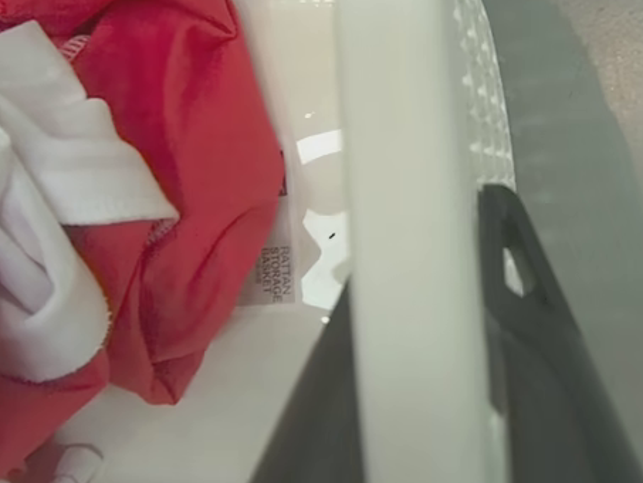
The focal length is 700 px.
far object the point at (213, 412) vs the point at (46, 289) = the point at (213, 412)
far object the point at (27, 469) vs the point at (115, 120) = the point at (27, 469)
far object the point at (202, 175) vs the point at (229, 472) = the point at (229, 472)
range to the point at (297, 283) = 243 mm
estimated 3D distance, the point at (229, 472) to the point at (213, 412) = 21 mm
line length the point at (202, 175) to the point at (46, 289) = 52 mm
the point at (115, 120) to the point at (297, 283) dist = 75 mm
